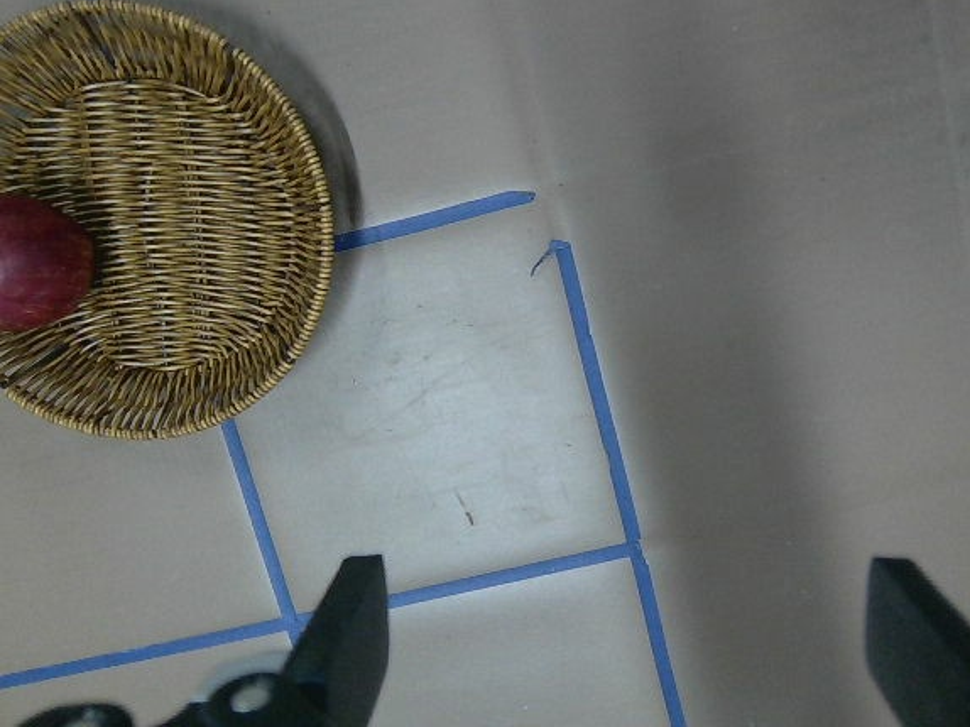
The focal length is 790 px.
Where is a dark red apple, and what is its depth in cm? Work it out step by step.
Position in the image: (32, 262)
Edges: (48, 205), (48, 323)
Span in pixels = 323 - 205 = 118 px
Actual span ≈ 6.8 cm
Distance = focal length × actual span / span in pixels = 790 × 6.8 / 118 = 45.5 cm
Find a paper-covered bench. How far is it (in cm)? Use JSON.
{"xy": [811, 169], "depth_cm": 46.5}
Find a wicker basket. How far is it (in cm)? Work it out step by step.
Position in the image: (186, 169)
Edges: (167, 10), (167, 437)
Span in pixels = 437 - 10 = 427 px
Actual span ≈ 24.3 cm
Distance = focal length × actual span / span in pixels = 790 × 24.3 / 427 = 45.0 cm
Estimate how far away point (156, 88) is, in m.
0.466
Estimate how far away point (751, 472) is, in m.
0.500
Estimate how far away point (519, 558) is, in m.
0.516
